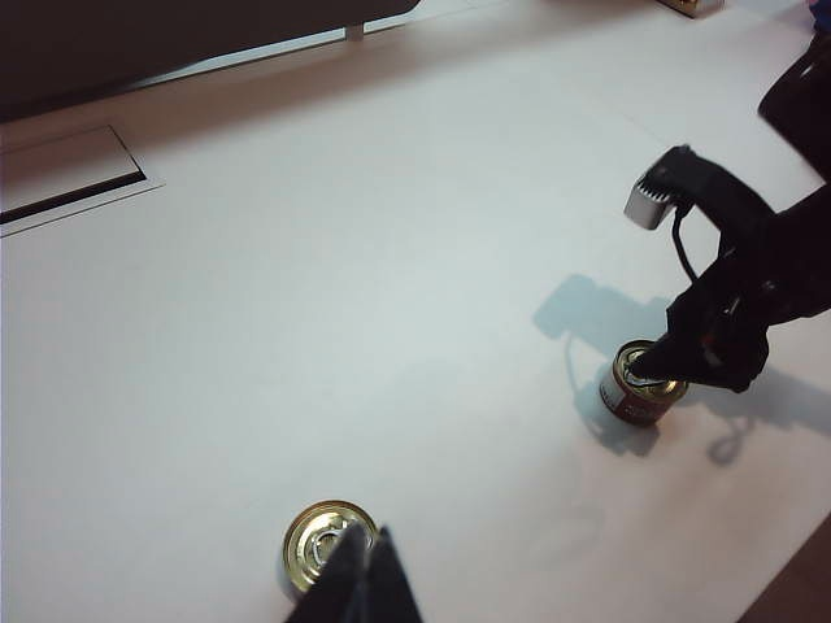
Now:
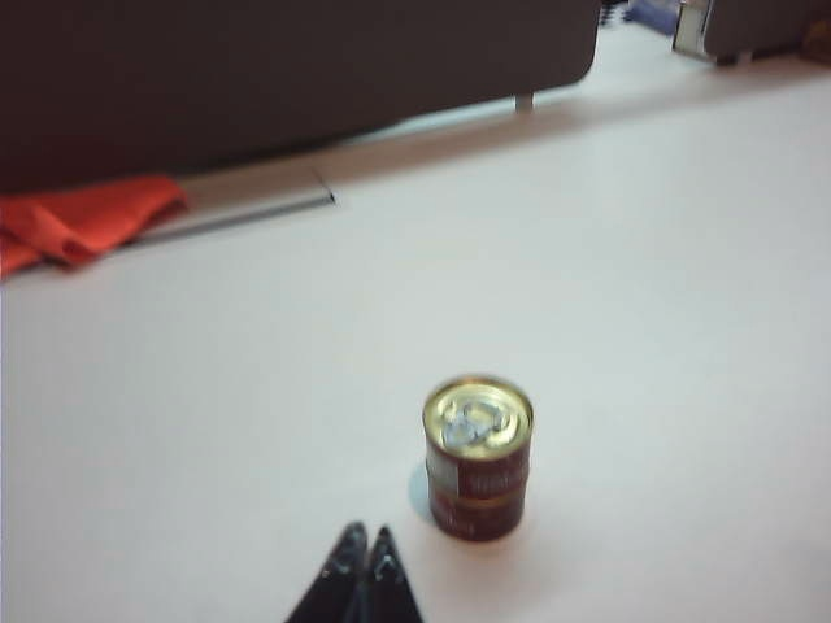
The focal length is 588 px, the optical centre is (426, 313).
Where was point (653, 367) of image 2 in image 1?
[485, 387]
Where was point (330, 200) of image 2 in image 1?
[138, 175]
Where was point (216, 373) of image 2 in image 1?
[31, 440]
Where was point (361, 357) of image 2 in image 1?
[199, 402]
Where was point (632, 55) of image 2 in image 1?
out of view
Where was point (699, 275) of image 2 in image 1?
[526, 272]
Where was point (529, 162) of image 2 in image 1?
[364, 119]
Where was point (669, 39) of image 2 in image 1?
out of view
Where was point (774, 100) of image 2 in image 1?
[601, 38]
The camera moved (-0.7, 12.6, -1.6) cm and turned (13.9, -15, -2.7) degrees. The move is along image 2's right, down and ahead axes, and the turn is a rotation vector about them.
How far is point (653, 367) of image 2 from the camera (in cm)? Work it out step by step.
In image 1: (485, 387)
Lens distortion: small
Without the rotation = (485, 387) rotated by (-13.9, 15, 2.7) degrees = (651, 558)
Shift in y = 558 − 367 = 191 px
Pixels from centre = 558 − 313 = 245 px
Depth = (focal length × move down − pixels from centre × move ahead) ÷ shift = (588 × 12.6 − 245 × (-1.6)) ÷ 191 = (7408.8 − (-392)) ÷ 191 = 7800.8 ÷ 191 = 40.8 cm
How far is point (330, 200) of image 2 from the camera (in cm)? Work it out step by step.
In image 1: (138, 175)
Lens distortion: small
Without the rotation = (138, 175) rotated by (-13.9, 15, 2.7) degrees = (319, 318)
Shift in y = 318 − 200 = 118 px
Pixels from centre = 318 − 313 = 5 px
Depth = (focal length × move down − pixels from centre × move ahead) ÷ shift = (588 × 12.6 − 5 × (-1.6)) ÷ 118 = (7408.8 − (-8)) ÷ 118 = 7416.8 ÷ 118 = 62.9 cm
